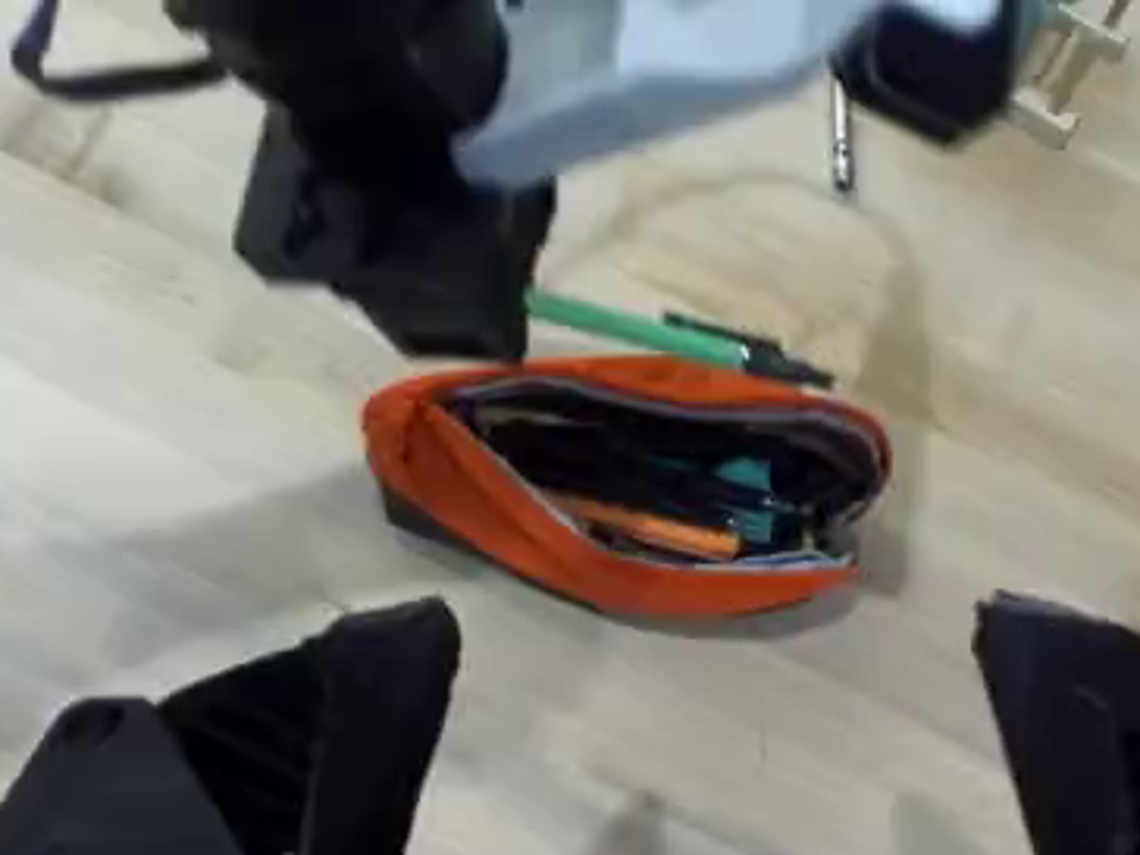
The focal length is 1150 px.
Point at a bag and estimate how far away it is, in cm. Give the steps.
Location: (665, 483)
Edge pixels: (380, 485), (884, 485)
Span in pixels = 884 - 380 = 504 px
True span ≈ 22.0 cm
Distance = focal length * true span / span in pixels = 1150 * 22.0 / 504 = 50.2 cm
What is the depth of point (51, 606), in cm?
51.2
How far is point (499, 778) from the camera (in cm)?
51.0
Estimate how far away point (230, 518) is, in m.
0.529
